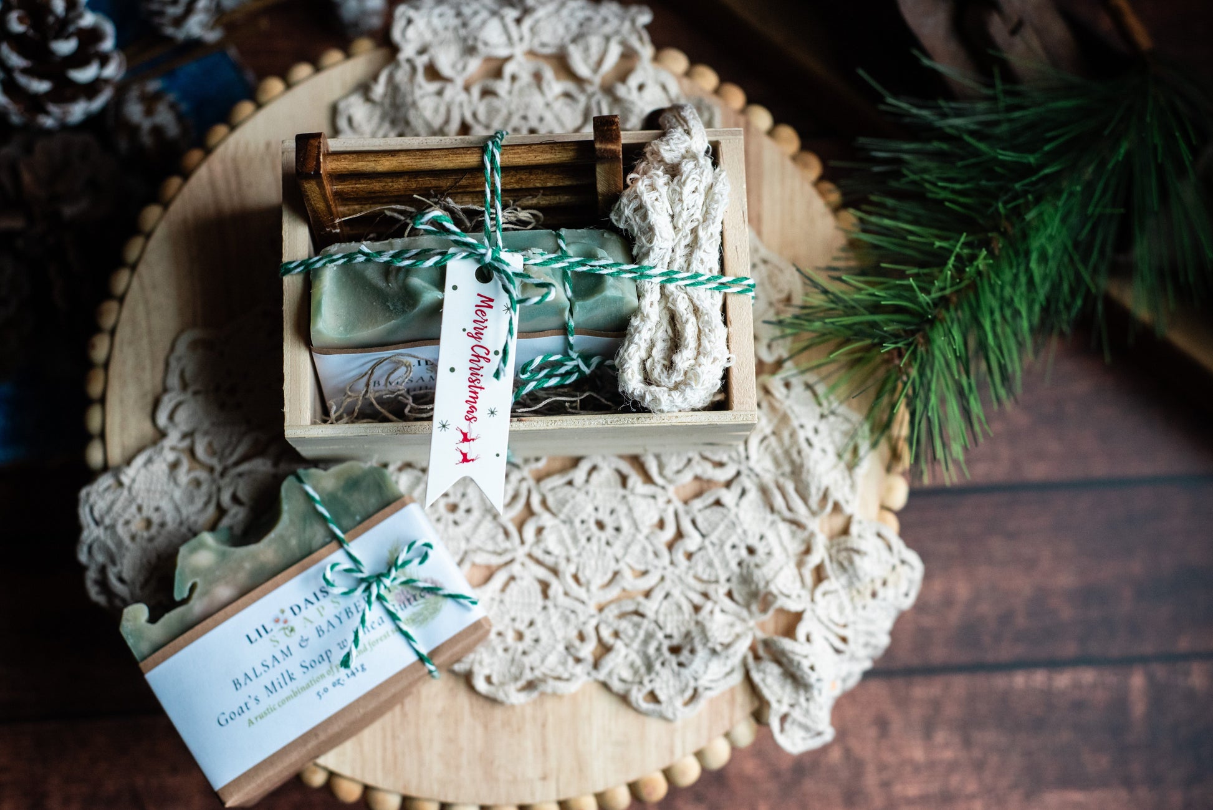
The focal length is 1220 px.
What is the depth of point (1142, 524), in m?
0.487
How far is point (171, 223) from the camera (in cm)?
39.0
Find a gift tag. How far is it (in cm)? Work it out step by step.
Location: (472, 382)
Edge pixels: (479, 263), (489, 501)
Size in the image = √((489 - 479)² + (501 - 263)²) = 238 px
True size ≈ 6.3 cm
Depth = focal length · true size / size in the image = 1220 · 6.3 / 238 = 32.3 cm
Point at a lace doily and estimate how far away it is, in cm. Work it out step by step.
Location: (570, 536)
Edge pixels: (85, 487), (916, 590)
Size in the image = √((916 - 85)² + (590 - 487)²) = 837 px
True size ≈ 26.0 cm
Depth = focal length · true size / size in the image = 1220 · 26.0 / 837 = 37.9 cm
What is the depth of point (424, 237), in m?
0.325
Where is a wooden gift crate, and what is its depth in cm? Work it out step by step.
Location: (563, 205)
Edge pixels: (283, 234), (752, 332)
Size in the image = √((752 - 283)² + (332 - 234)²) = 479 px
True size ≈ 13.0 cm
Depth = focal length · true size / size in the image = 1220 · 13.0 / 479 = 33.1 cm
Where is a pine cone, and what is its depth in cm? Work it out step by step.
Location: (149, 125)
Edge pixels: (120, 90), (176, 160)
Size in the image = √((176 - 120)² + (160 - 90)²) = 90 px
True size ≈ 3.3 cm
Depth = focal length · true size / size in the image = 1220 · 3.3 / 90 = 44.7 cm
